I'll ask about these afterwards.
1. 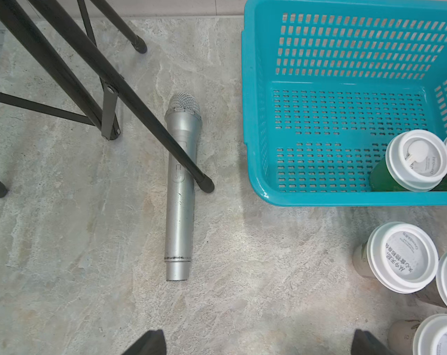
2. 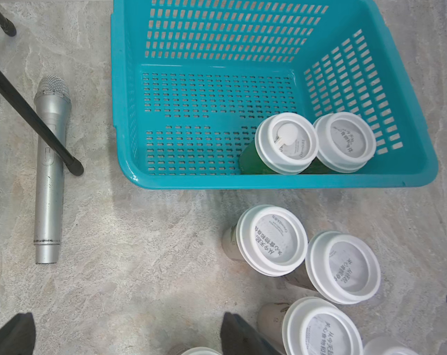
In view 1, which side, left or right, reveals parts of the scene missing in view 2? left
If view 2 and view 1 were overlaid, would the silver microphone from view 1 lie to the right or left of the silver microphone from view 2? right
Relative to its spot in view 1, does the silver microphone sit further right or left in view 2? left
